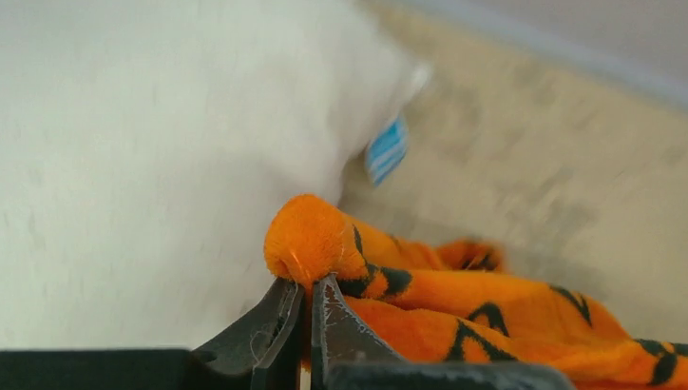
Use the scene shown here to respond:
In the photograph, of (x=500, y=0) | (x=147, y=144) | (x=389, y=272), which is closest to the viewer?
(x=389, y=272)

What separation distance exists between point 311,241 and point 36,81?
17.3cm

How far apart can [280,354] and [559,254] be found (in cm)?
43.4

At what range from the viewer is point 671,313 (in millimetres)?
441

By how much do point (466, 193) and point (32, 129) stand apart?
0.37 m

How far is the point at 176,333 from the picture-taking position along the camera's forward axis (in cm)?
19.1

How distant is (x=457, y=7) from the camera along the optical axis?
51.2cm

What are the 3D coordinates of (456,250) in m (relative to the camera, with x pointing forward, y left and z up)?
(0.381, -0.104, -0.052)

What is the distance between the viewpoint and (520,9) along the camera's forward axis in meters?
0.50

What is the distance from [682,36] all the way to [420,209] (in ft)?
1.23

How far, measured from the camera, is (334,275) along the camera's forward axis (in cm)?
13.7

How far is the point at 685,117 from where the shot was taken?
0.53 m

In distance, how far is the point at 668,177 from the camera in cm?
49.8

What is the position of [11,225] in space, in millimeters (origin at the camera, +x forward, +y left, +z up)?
(170, 144, -13)

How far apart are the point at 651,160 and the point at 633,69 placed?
4.86 inches

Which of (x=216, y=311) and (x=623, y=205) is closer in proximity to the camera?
(x=216, y=311)

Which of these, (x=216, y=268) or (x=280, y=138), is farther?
(x=280, y=138)

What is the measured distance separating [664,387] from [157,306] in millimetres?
301

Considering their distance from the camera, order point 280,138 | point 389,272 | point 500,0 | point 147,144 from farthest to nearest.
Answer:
point 500,0
point 280,138
point 147,144
point 389,272

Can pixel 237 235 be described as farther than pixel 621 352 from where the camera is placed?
No

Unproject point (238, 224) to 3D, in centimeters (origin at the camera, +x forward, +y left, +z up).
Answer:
(21.7, 5.7, -1.6)

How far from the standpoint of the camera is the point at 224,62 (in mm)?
233

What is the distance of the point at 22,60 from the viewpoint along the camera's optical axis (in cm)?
20.2
